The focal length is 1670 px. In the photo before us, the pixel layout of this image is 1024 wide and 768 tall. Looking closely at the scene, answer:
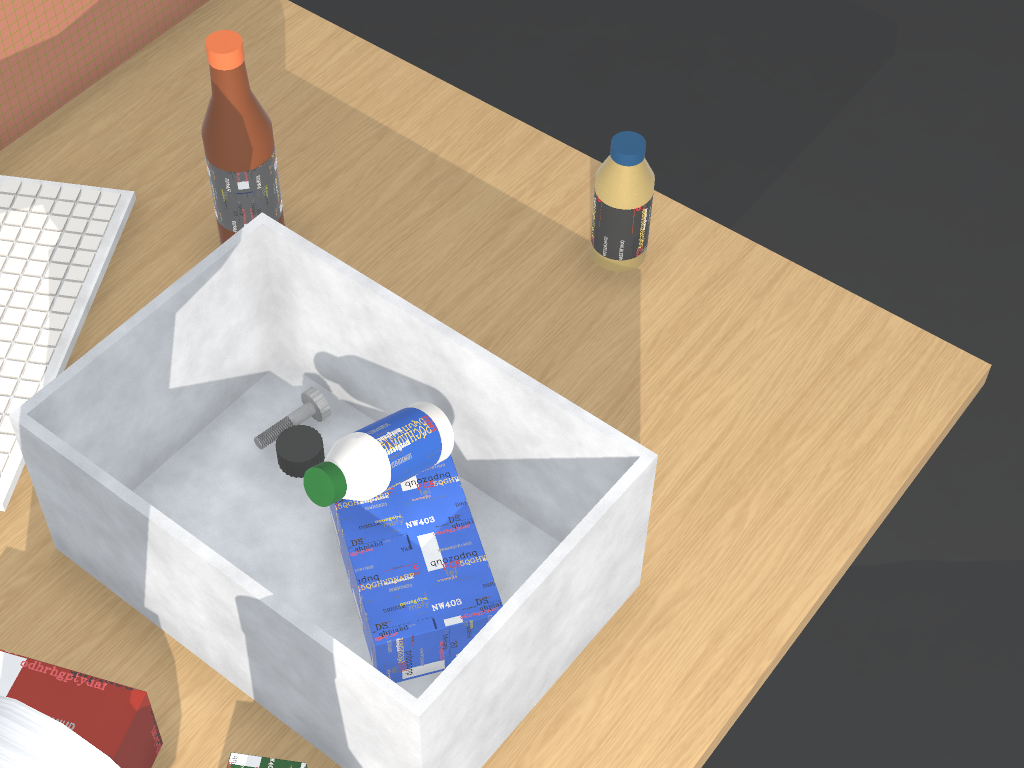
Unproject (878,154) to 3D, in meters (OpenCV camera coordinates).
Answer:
(0.593, -0.371, 2.695)

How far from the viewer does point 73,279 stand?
1470 mm

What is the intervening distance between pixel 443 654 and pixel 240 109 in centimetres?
48.8

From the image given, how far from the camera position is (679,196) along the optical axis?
103.42 inches

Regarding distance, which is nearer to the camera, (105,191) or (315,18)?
(105,191)

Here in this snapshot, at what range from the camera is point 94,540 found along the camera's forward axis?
4.055 ft

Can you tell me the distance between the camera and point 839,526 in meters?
1.338

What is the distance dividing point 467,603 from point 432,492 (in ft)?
0.335

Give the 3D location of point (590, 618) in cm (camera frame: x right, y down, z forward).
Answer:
(5.8, 17.4, 123.6)

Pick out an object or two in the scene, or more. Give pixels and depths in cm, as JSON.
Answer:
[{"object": "bolt", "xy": [298, 416], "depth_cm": 137.1}, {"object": "bottle", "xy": [381, 455], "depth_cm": 120.1}]

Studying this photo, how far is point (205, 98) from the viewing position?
5.404ft

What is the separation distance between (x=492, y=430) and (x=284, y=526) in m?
0.190

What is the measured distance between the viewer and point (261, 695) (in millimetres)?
1214

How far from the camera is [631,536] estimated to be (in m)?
1.216

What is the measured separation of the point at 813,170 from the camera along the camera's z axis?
105.07 inches

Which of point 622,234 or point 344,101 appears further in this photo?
point 344,101

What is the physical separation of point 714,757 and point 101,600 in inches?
38.20

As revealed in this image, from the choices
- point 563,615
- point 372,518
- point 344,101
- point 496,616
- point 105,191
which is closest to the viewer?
point 496,616
